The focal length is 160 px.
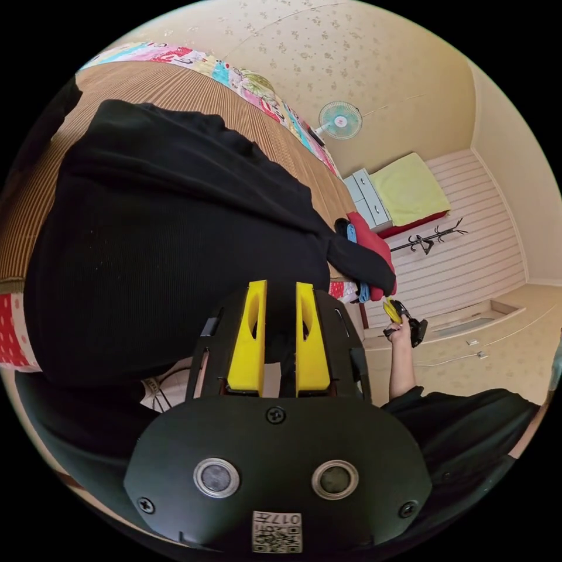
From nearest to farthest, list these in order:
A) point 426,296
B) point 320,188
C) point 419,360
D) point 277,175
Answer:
point 277,175, point 320,188, point 419,360, point 426,296

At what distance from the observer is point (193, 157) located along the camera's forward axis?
17.1cm

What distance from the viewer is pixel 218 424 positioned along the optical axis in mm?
41

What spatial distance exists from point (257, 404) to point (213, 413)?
0.016m

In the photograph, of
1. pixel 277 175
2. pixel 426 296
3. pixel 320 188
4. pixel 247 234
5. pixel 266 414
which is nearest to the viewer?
pixel 266 414

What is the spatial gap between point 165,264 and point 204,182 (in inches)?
4.86

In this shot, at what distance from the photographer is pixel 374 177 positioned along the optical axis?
1966 millimetres

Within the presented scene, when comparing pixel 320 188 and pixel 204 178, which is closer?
pixel 204 178

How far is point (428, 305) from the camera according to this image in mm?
1929

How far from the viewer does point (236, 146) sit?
269 mm

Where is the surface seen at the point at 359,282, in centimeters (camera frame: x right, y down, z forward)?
(30.9, -1.8, 63.1)

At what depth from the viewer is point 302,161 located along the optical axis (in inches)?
25.07

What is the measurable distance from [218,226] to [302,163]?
661 mm

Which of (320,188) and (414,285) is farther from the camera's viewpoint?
(414,285)

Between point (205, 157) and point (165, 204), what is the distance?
11.0cm

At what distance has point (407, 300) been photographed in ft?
7.087

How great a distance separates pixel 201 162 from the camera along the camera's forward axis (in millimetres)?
180

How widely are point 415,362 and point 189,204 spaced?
5.438 ft

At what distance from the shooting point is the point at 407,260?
6.886 ft

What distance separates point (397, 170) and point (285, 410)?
2968 millimetres

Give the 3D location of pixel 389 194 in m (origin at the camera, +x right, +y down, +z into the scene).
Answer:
(1.531, -1.326, 1.866)

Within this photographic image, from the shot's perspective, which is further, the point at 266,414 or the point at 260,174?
the point at 260,174

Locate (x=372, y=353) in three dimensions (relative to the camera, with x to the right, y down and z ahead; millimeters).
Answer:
(1011, 749, 1623)
